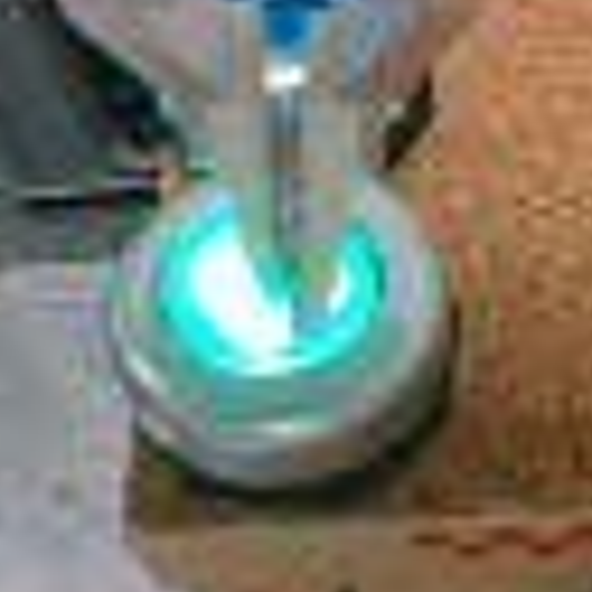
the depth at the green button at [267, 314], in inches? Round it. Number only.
7

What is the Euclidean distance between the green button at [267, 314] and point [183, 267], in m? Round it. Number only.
0.02

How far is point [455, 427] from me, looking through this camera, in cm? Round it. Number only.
21

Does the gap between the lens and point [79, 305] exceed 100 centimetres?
no

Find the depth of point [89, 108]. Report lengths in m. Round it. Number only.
1.74

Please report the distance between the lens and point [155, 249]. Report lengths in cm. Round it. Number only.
20

